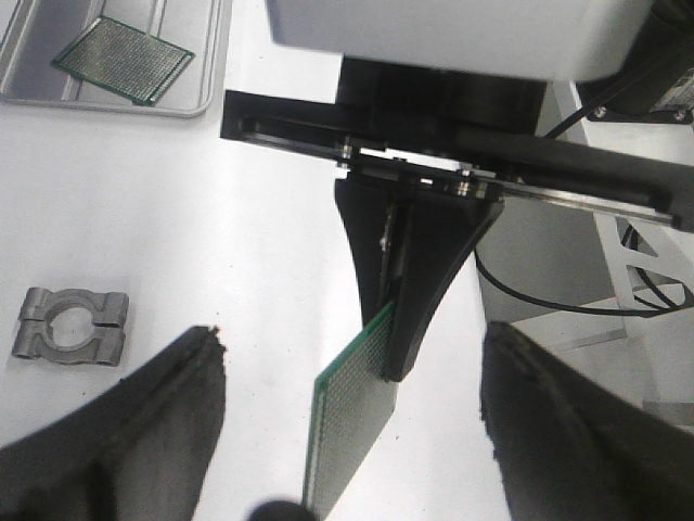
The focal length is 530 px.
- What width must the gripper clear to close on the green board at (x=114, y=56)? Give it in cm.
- About 8 cm.
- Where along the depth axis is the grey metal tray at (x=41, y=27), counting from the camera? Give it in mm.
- Depth: 399 mm.
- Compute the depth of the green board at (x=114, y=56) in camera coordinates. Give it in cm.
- I'd say 40 cm.
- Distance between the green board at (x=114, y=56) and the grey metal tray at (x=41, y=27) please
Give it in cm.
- Somewhere around 6 cm.
